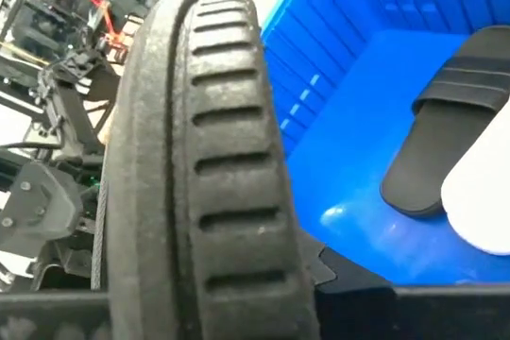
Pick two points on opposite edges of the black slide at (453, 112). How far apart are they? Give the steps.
Actual span ~ 25.7 cm
Edges: (397, 209), (504, 26)
Span in pixels = sqrt((504 - 397)**2 + (209 - 26)**2) = 212 px
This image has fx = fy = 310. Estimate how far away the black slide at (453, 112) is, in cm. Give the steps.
Depth = focal length * actual span / span in pixels = 310 * 25.7 / 212 = 37.6 cm
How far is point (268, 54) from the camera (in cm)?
50.3
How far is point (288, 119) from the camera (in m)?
0.566
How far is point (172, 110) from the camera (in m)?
0.063
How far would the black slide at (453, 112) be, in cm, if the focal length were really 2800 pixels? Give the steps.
Depth = focal length * actual span / span in pixels = 2800 * 25.7 / 212 = 339.4 cm
